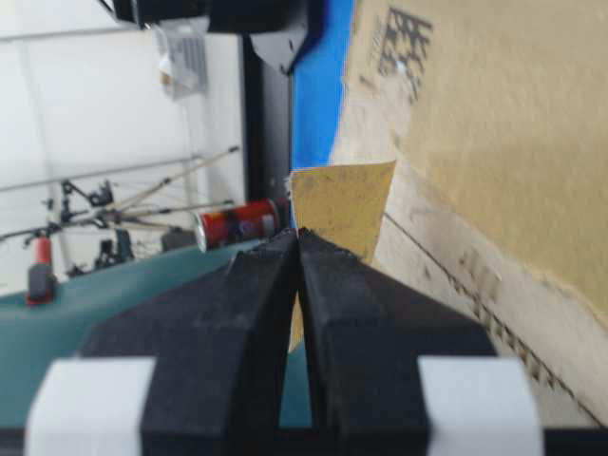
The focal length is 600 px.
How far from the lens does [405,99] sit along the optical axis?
195mm

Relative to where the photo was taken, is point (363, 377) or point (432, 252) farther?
point (432, 252)

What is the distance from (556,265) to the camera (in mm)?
145

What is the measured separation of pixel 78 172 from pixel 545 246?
16.195ft

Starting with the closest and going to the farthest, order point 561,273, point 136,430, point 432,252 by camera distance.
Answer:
point 136,430, point 561,273, point 432,252

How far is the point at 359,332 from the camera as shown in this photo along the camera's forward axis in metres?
0.073

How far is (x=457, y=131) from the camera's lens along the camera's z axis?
17.2cm

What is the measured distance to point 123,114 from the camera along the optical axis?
477.6 centimetres

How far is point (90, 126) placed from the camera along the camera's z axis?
4686 mm

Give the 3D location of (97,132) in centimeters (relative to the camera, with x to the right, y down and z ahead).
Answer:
(-153.5, -71.5, 472.7)

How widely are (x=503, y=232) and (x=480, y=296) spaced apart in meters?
0.025

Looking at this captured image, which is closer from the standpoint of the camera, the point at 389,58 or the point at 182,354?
the point at 182,354

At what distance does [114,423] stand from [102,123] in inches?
195.29

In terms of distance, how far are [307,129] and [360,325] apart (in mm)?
498

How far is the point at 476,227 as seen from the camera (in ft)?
0.564

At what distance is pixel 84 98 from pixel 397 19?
4.778 m

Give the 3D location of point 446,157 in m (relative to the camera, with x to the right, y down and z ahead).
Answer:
(0.045, -0.020, 0.179)

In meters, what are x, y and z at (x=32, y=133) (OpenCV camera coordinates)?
(-1.936, -0.672, 4.477)

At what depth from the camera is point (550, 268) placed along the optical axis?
147 mm

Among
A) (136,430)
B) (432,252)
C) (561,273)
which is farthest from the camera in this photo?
(432,252)

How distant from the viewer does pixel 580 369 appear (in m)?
0.143

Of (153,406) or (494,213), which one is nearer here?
(153,406)
